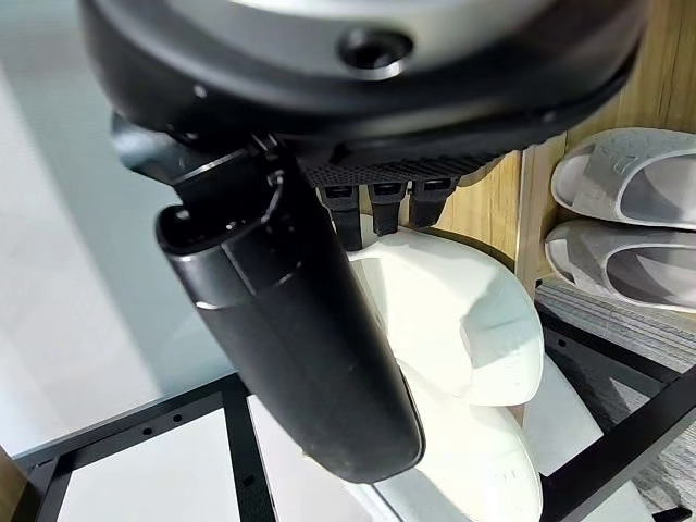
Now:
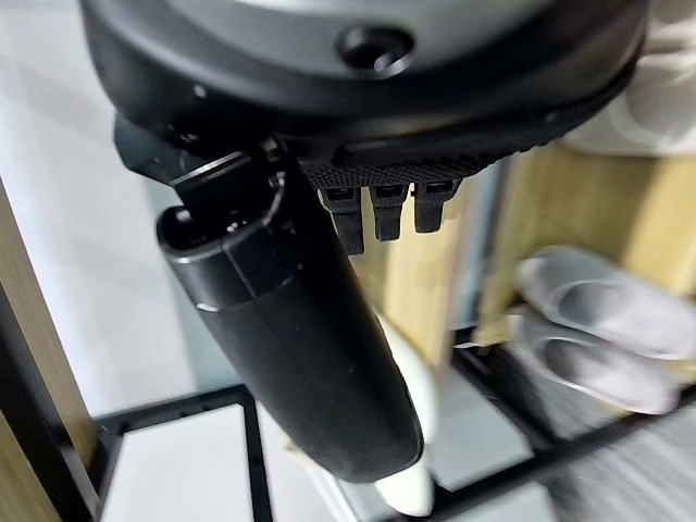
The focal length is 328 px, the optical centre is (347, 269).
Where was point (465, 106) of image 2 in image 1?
on the gripper
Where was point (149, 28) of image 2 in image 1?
on the gripper
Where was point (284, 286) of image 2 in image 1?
on the gripper
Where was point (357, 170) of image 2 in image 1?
on the gripper
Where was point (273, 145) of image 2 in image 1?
on the gripper
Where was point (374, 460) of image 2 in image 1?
on the gripper
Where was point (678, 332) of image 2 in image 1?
out of view
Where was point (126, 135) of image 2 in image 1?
on the gripper
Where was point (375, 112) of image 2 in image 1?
on the gripper
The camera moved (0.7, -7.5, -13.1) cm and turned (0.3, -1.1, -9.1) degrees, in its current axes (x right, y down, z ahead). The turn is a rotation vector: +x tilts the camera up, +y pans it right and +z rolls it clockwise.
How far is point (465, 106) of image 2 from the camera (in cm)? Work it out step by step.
In image 1: it moves with the camera, so can't triangulate
Depth by eye ~ 4.9 cm
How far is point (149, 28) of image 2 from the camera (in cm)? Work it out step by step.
In image 1: it moves with the camera, so can't triangulate
Depth by eye ~ 4.2 cm
